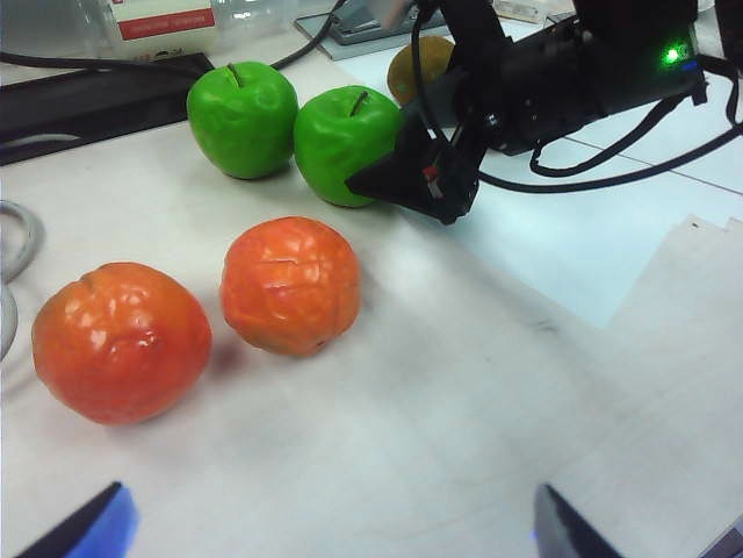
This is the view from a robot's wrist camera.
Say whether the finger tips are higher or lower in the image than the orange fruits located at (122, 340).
Lower.

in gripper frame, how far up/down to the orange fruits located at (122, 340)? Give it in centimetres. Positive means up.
-5.3

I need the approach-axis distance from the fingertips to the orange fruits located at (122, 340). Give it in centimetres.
12.0

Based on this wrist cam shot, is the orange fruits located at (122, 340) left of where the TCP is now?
Yes.

